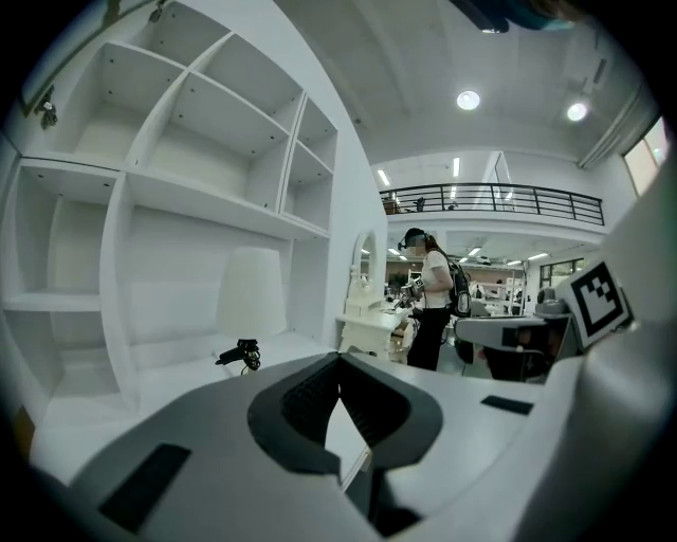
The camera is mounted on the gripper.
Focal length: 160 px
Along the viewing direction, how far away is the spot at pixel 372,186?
172.5 cm.
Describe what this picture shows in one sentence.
A wide-angle view past a dark gripper shows a white shelving unit with a lamp on the left and, on the right, a person wearing a backpack and headgear in a large room with a railed upper level.
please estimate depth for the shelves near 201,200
28.6 cm.
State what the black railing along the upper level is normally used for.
Keeping people from falling
